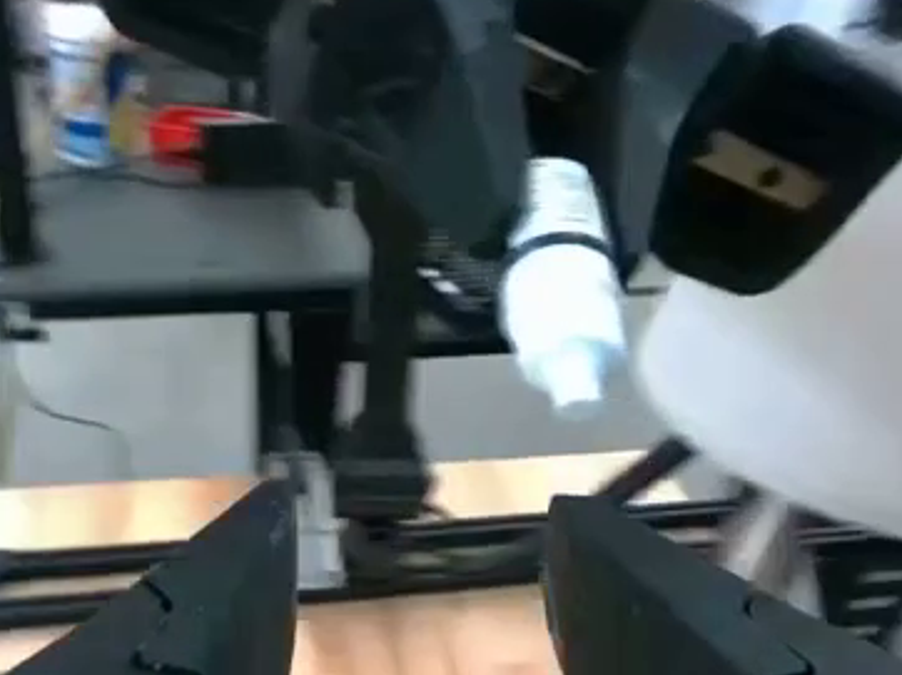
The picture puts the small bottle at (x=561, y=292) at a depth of 0.114 m.
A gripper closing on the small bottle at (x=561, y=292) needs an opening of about 0.016 m.
